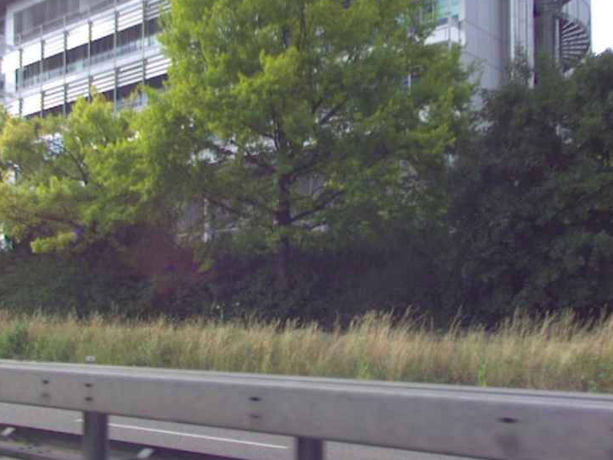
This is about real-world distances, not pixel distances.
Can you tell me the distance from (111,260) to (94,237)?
1.82 m

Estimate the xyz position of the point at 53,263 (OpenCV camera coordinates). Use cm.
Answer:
(-1126, 146, 3683)

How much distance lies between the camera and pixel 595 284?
2225 centimetres

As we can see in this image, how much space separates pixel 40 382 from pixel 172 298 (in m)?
11.0

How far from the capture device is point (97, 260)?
34823mm

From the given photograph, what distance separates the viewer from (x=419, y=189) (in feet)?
83.6

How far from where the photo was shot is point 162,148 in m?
25.9

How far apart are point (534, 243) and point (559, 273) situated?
4.27 feet

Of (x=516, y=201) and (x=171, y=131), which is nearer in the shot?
(x=516, y=201)

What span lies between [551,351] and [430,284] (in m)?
10.5

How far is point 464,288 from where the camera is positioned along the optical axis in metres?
26.1

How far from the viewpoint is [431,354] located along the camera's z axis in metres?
17.6

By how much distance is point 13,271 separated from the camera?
39169 millimetres

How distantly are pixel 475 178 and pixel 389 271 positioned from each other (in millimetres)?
5783

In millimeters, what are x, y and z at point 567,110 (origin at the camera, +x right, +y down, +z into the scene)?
(6916, -3046, 23172)

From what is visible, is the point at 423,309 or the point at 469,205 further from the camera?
the point at 423,309

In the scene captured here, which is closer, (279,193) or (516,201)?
(516,201)

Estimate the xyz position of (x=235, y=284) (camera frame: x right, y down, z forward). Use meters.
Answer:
(-2.50, 1.86, 29.11)

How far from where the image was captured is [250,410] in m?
14.4

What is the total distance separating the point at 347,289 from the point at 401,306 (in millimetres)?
1992

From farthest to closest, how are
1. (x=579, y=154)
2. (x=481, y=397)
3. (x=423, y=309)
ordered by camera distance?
(x=423, y=309), (x=579, y=154), (x=481, y=397)

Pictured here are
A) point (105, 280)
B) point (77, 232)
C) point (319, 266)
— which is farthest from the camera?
point (77, 232)

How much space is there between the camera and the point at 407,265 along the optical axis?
1081 inches
